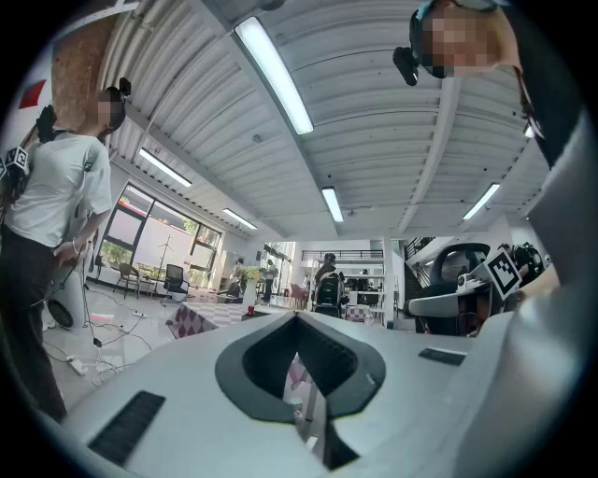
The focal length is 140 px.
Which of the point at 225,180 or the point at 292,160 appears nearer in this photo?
the point at 292,160

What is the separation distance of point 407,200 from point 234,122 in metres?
3.48

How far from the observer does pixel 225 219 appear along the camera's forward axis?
15.583 feet

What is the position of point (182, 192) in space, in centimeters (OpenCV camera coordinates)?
(-331.4, -128.1, 324.6)

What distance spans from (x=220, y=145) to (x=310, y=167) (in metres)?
1.56

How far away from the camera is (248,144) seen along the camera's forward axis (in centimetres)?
190.1

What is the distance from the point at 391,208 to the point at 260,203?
3295mm

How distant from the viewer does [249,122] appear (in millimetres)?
1557

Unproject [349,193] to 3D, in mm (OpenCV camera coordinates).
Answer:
(1064, -922, 2786)

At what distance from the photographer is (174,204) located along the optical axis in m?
3.30

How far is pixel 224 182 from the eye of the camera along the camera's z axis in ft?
9.28

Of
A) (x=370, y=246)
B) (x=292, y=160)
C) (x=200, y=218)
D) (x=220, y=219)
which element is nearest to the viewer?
(x=292, y=160)

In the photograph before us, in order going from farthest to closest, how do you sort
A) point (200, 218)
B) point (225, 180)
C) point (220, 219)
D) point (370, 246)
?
point (370, 246) > point (220, 219) > point (200, 218) > point (225, 180)

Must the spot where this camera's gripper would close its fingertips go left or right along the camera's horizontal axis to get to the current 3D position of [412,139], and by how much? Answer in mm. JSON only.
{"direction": "right", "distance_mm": 1557}

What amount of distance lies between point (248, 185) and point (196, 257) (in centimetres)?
299.5

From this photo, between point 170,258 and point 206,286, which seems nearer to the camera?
point 170,258

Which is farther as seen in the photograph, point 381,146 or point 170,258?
point 170,258

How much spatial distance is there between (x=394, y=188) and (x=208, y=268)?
18.689ft

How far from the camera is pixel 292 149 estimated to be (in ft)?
5.67

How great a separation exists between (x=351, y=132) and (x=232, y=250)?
16.290 feet

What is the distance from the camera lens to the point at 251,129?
65.31 inches

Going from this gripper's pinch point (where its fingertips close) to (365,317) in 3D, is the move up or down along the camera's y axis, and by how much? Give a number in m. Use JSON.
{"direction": "down", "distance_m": 1.200}

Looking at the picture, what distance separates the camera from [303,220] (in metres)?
4.15

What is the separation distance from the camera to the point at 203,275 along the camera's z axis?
408.1cm

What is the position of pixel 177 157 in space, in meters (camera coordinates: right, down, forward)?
(-2.180, -1.441, 1.841)

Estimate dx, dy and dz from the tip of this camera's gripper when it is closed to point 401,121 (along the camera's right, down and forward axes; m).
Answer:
(1.271, -1.507, 1.116)

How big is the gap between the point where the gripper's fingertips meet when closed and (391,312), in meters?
4.23
